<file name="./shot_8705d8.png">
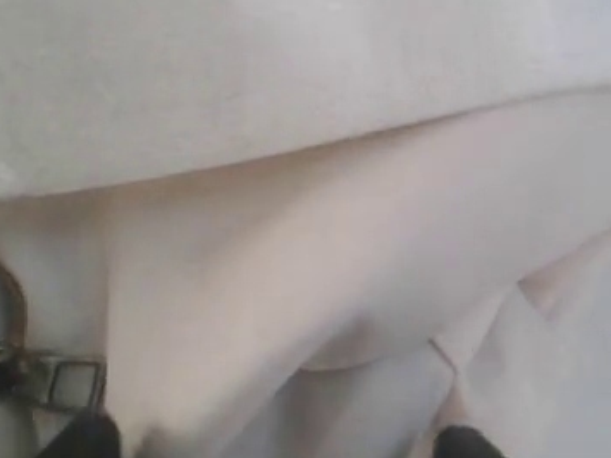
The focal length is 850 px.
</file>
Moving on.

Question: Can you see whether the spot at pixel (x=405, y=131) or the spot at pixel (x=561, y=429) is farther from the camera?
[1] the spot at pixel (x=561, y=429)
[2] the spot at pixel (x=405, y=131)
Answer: 1

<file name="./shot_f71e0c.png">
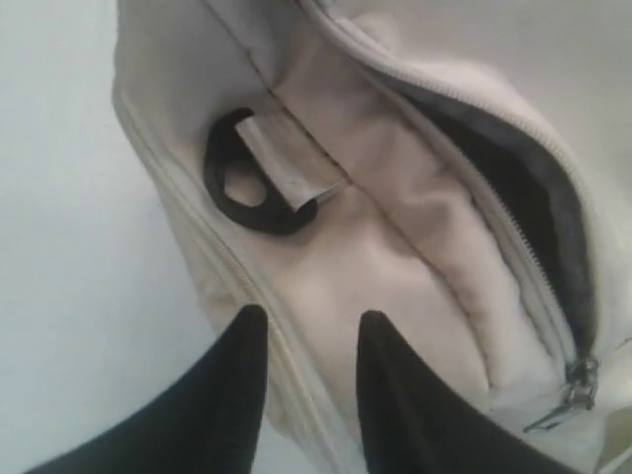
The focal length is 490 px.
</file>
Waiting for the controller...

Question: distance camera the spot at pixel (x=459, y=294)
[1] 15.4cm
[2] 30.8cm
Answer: 1

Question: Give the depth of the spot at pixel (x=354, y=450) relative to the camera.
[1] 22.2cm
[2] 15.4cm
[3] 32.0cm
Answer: 2

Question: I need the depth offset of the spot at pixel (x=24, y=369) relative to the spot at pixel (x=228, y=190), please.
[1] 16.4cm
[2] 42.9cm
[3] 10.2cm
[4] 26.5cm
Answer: 3

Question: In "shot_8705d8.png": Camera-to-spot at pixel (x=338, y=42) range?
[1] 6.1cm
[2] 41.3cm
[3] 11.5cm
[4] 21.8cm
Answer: 3

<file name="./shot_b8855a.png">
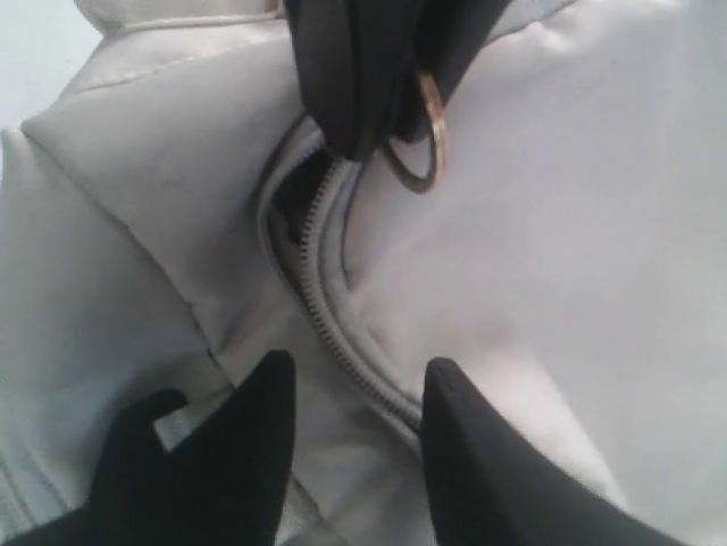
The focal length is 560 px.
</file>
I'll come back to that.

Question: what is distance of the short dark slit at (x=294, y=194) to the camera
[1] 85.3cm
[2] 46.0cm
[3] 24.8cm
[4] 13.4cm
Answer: 4

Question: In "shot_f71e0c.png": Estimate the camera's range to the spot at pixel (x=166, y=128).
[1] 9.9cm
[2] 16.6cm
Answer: 2

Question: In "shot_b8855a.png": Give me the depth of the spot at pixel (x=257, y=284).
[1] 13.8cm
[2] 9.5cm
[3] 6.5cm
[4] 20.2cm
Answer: 1

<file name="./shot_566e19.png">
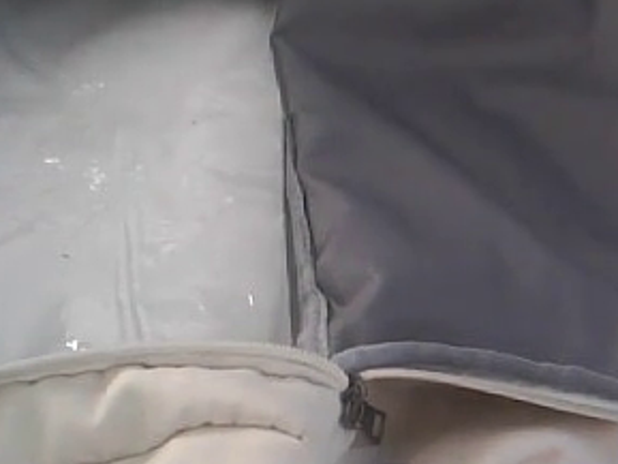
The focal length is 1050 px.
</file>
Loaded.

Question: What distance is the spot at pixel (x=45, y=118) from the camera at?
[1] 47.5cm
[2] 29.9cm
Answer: 1

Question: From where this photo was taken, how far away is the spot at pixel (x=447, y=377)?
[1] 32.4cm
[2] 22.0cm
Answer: 1

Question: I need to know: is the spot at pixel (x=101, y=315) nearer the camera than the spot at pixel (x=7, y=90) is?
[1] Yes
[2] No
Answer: 1

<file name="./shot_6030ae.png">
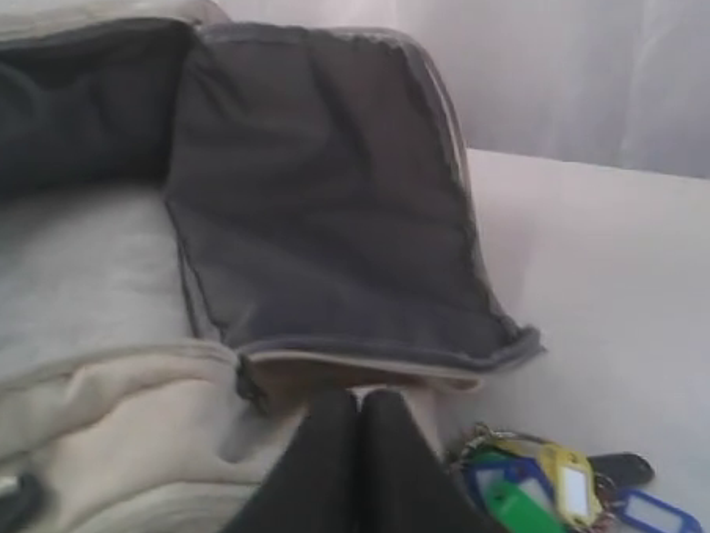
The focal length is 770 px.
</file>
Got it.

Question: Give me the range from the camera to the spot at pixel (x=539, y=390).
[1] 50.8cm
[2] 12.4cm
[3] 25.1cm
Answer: 1

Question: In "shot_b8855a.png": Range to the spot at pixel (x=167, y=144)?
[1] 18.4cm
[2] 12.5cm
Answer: 2

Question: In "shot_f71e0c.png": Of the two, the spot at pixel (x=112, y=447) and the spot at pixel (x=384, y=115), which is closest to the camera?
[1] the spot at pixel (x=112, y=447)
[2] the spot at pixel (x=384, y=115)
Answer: 1

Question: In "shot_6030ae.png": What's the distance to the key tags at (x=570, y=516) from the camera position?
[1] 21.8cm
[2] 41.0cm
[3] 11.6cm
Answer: 2

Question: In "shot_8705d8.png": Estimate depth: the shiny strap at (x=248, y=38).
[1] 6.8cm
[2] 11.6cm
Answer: 2

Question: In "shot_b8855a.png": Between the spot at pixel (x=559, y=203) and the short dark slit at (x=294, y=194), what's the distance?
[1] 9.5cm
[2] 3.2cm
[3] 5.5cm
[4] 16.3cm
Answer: 1

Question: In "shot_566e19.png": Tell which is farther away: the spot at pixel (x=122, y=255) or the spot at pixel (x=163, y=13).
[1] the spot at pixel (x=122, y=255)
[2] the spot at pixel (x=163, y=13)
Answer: 2

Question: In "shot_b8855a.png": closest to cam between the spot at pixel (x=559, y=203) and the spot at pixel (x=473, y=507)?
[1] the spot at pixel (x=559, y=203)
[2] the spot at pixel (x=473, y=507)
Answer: 2

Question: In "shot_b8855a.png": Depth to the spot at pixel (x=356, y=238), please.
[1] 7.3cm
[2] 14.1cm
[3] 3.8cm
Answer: 2

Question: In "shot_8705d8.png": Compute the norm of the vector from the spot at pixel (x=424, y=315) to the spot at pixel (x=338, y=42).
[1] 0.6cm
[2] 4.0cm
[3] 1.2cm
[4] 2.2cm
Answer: 2

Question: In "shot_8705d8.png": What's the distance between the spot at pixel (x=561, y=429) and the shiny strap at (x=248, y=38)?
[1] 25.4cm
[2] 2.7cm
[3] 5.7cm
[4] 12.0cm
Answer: 4

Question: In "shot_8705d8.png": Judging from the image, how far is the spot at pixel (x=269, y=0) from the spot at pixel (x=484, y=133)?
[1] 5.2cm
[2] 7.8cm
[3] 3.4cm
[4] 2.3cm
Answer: 3

